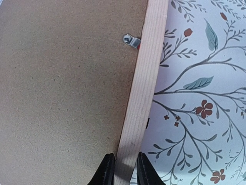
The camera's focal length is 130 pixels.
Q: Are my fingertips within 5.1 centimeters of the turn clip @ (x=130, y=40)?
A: No.
